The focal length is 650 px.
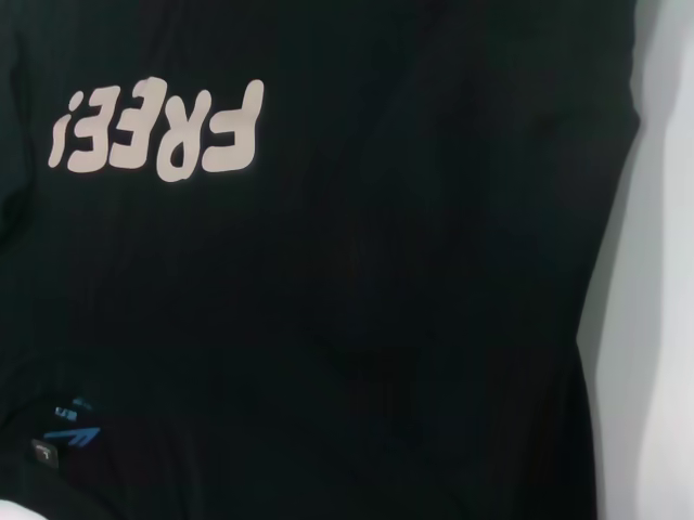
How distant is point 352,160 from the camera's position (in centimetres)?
28.3

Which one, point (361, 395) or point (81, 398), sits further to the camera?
point (81, 398)

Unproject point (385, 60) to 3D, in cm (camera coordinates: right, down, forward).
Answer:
(1.4, -8.8, 28.7)

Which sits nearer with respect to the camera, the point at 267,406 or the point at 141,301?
the point at 267,406

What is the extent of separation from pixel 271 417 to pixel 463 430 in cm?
8.5

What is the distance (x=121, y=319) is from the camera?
0.338 meters

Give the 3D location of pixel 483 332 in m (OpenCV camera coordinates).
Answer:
(0.046, 0.025, 0.231)

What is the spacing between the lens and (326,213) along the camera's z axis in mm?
283

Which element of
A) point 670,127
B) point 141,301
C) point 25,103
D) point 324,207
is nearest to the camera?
point 670,127

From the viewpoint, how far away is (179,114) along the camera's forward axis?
35.6cm

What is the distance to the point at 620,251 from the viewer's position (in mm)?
214

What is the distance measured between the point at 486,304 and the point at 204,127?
186mm

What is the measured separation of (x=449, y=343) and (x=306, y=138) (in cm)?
12.1

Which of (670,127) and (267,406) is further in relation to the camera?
(267,406)

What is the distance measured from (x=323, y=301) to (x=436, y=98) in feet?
0.312

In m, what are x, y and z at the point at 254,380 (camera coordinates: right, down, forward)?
(-0.042, 0.051, 0.281)

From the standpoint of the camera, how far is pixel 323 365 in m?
0.264

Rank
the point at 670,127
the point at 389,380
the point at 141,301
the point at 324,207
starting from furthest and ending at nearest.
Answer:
the point at 141,301
the point at 324,207
the point at 389,380
the point at 670,127

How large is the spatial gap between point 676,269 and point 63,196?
0.337 m

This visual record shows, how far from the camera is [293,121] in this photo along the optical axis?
30.8cm

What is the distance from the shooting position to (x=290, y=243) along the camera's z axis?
0.952 feet

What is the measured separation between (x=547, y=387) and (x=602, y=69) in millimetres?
111

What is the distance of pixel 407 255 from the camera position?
256 millimetres
